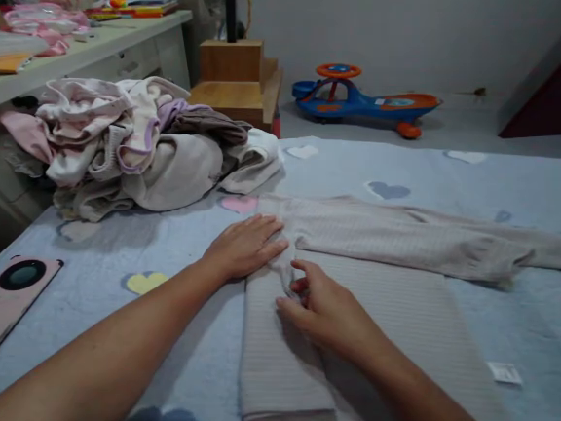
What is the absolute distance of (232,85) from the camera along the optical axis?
0.892 metres

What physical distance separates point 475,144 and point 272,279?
6.539ft

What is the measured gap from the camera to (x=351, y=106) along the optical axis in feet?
6.393

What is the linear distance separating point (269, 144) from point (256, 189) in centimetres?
11.5

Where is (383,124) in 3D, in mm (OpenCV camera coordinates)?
(619, -713, 1999)

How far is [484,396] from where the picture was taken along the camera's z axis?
1.122ft

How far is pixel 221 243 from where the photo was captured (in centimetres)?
41.0

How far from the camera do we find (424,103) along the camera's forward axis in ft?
6.258

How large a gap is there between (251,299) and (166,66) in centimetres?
110.8

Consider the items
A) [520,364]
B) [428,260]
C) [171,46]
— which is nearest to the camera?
[520,364]

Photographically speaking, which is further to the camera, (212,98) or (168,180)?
(212,98)

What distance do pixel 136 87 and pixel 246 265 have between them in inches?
15.56

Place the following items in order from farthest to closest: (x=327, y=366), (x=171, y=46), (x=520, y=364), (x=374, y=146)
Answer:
1. (x=171, y=46)
2. (x=374, y=146)
3. (x=520, y=364)
4. (x=327, y=366)

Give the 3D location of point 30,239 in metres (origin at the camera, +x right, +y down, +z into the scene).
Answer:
(-0.403, 0.064, 0.428)

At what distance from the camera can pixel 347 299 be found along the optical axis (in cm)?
32.7

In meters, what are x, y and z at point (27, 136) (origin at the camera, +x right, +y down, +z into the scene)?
(-0.384, -0.149, 0.394)

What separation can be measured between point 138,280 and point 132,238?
99 mm

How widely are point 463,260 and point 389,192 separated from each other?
8.00 inches

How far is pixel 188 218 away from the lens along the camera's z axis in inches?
19.83

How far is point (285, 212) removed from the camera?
528 mm

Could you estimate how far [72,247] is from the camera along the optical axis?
427 mm

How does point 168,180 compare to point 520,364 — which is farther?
point 168,180

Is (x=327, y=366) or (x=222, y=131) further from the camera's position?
(x=222, y=131)
